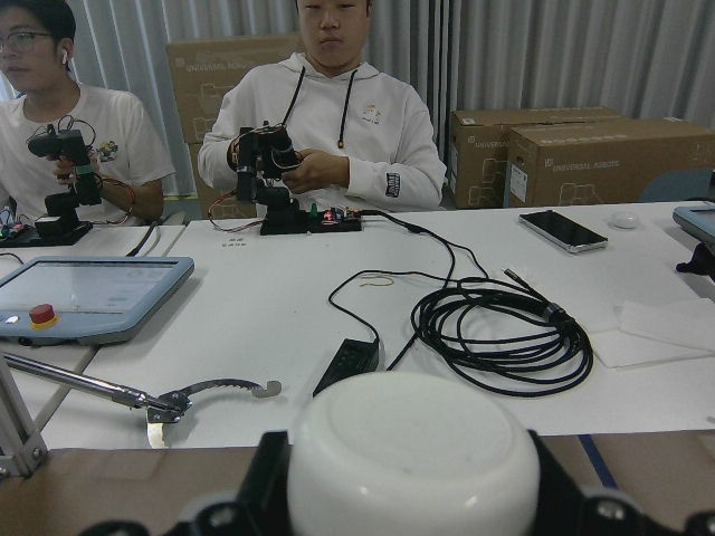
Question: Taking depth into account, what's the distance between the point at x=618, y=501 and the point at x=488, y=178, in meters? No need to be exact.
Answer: roughly 2.94 meters

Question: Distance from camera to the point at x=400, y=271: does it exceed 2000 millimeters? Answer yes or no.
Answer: no

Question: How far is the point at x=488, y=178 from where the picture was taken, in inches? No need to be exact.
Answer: roughly 115 inches

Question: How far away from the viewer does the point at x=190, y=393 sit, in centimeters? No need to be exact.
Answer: roughly 59 centimeters

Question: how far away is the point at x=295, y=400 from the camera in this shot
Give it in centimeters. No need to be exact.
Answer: roughly 60 centimeters

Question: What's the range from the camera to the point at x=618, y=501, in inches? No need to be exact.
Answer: roughly 4 inches

